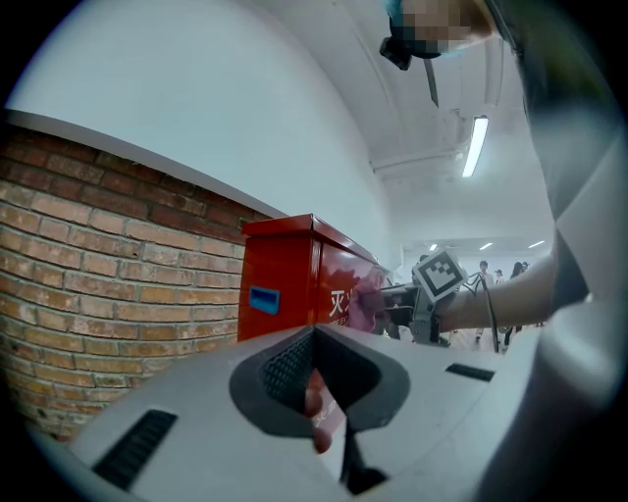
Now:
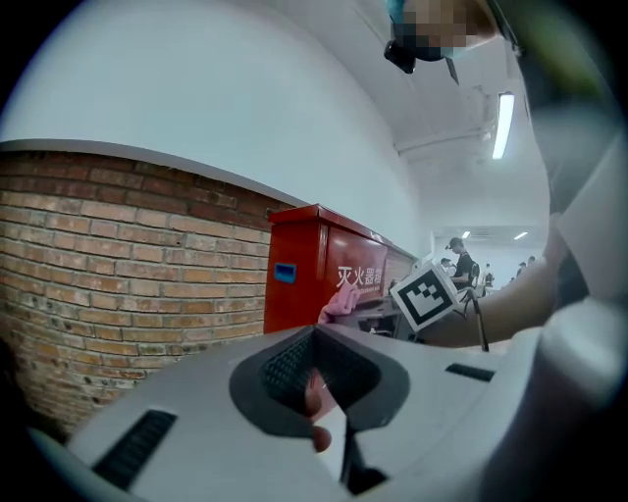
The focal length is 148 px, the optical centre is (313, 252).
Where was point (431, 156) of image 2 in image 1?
[403, 174]
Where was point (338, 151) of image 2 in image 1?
[318, 163]
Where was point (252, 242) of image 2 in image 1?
[221, 256]
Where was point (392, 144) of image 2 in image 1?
[369, 161]
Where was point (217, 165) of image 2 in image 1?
[186, 162]
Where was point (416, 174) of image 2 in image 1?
[388, 191]
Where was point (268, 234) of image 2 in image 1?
[241, 248]
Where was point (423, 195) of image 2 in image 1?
[394, 211]
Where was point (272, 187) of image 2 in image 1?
[248, 194]
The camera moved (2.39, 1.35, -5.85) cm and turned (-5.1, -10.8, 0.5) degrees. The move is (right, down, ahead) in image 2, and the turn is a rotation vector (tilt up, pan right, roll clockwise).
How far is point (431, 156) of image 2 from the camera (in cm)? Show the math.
In image 1: (403, 174)
Lens distortion: too large to triangulate
Depth by eye ≈ 190.6 cm
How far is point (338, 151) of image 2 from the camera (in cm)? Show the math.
In image 1: (318, 163)
Lens distortion: too large to triangulate
Depth by eye ≈ 77.2 cm
